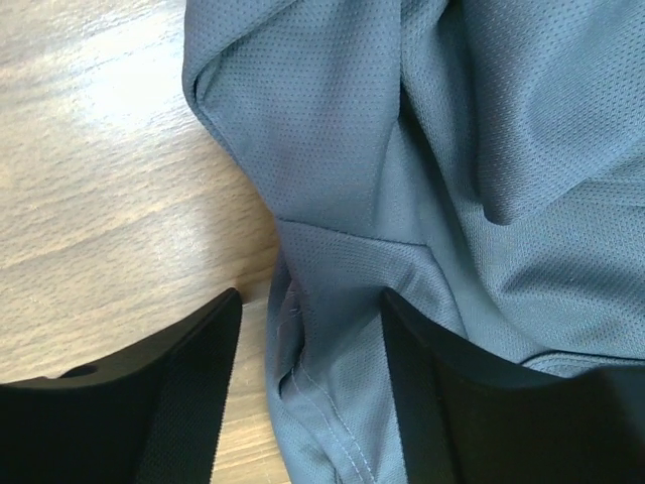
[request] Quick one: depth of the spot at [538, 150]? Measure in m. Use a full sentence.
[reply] The distance between the lens and the spot at [538, 150] is 0.097 m.
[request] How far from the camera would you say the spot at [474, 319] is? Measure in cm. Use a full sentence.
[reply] In camera coordinates, the spot at [474, 319] has a depth of 15.6 cm.
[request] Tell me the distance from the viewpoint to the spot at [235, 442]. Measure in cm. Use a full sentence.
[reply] The distance from the camera to the spot at [235, 442] is 19.1 cm.
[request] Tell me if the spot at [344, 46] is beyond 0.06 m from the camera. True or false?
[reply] True
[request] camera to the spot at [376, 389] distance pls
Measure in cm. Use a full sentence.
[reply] From where the picture was taken, the spot at [376, 389] is about 16.0 cm away.
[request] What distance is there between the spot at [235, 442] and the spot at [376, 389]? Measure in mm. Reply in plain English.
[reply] Straight-line distance, the spot at [235, 442] to the spot at [376, 389]: 81 mm.
